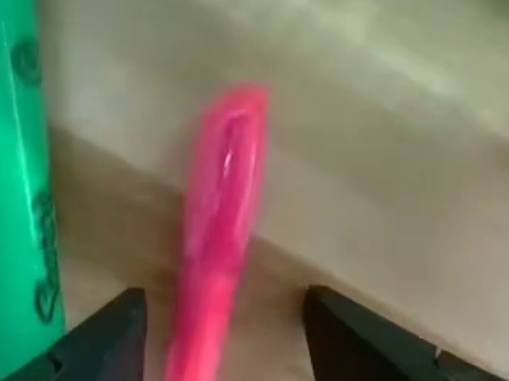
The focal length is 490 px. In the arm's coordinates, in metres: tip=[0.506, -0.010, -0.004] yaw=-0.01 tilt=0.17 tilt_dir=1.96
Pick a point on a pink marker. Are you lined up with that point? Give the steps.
Pink marker: at (204, 267)
Going straight down, the gripper lands at: (231, 306)
Offset right in the image ≈ -0.006 m
Offset up in the image ≈ 0.011 m
Image right, in the arm's axes = (cos(yaw), sin(yaw)) = (cos(-0.01), sin(-0.01)) = (1.000, -0.010)
Image up, in the arm's axes = (-sin(yaw), cos(yaw)) = (0.010, 1.000)
Move = offset right * image right + offset up * image up = -0.006 * (1.000, -0.010) + 0.011 * (0.010, 1.000) = (-0.006, 0.011) m
Target = tip + move = (0.506, -0.010) + (-0.006, 0.011) = (0.500, 0.001) m
Distance to move = sqrt((-0.006)^2 + 0.011^2) = 0.013 m
Lined up (within 0.02 m)? 0.013 < 0.02, so yes
